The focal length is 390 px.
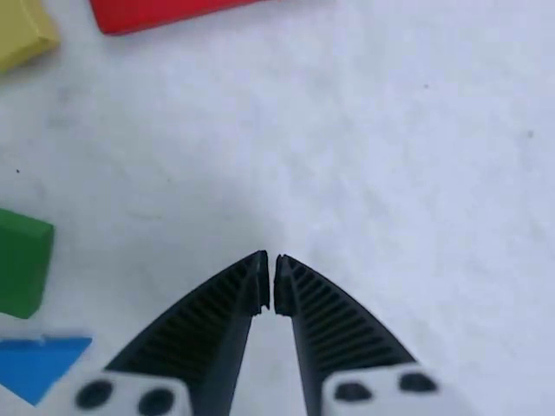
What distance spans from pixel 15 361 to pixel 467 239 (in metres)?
0.163

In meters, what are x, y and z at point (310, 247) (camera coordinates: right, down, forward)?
(0.013, 0.015, 0.132)

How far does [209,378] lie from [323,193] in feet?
0.215

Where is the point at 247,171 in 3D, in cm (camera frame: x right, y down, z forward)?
(-0.8, -1.0, 12.4)

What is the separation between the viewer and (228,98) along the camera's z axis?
117 millimetres

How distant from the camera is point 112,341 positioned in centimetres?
14.7

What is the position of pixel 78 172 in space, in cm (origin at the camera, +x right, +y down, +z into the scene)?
(-6.3, -1.0, 12.8)

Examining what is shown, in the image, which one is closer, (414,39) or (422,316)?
(414,39)

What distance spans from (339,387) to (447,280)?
0.075 meters

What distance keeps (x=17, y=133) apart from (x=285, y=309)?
0.327 feet

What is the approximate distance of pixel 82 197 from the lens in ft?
0.428

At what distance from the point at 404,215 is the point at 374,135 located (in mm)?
28

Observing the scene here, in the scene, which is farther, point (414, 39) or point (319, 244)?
point (319, 244)

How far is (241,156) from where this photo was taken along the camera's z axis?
123 mm

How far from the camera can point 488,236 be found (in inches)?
4.99

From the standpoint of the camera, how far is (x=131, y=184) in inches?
5.04

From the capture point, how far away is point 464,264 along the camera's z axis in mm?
130

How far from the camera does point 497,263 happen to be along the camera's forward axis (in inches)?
5.10

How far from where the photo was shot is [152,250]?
135mm

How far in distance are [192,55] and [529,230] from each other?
117mm
